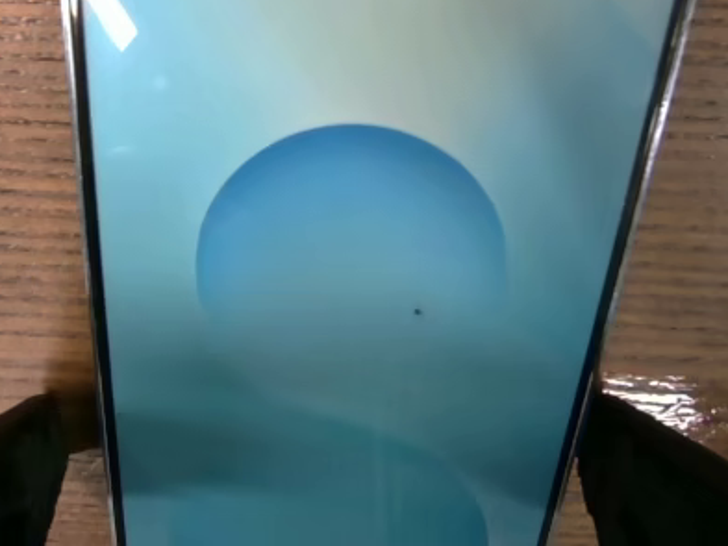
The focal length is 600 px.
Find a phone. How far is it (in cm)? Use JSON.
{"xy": [375, 56], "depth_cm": 6.9}
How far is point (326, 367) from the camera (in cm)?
8.2
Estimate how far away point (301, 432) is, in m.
0.086
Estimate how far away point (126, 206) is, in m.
0.075
